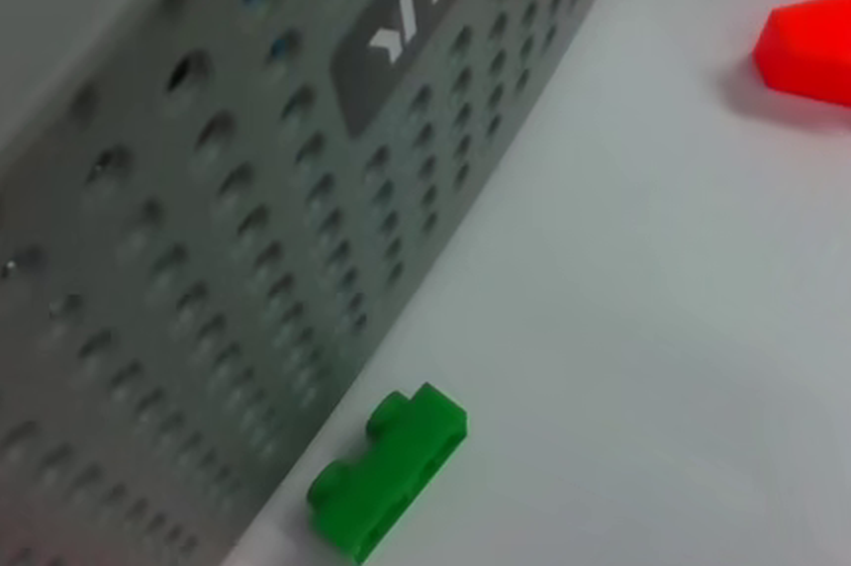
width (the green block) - 1.3 cm.
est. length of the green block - 3.2 cm.
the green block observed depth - 20.7 cm.
